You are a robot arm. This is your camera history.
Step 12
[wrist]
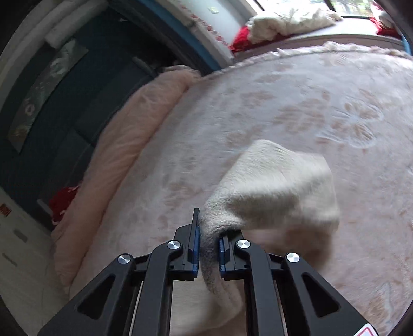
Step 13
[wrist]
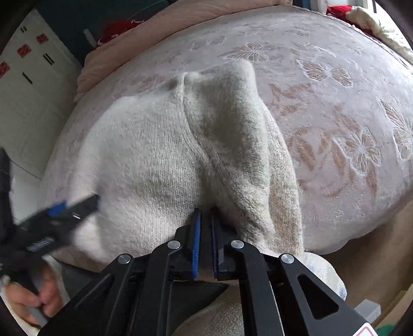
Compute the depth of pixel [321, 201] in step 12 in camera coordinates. 9.4 cm
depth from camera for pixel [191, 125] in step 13 13.9 cm
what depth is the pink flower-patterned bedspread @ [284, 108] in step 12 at 26.3 cm
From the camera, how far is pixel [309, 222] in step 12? 9.1 cm
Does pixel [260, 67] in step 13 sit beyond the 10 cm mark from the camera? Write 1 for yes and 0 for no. 1
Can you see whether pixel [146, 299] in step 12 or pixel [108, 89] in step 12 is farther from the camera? pixel [108, 89] in step 12
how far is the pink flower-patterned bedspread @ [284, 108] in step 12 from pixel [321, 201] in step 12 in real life 22.5 cm
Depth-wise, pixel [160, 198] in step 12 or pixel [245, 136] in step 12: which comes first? pixel [245, 136] in step 12
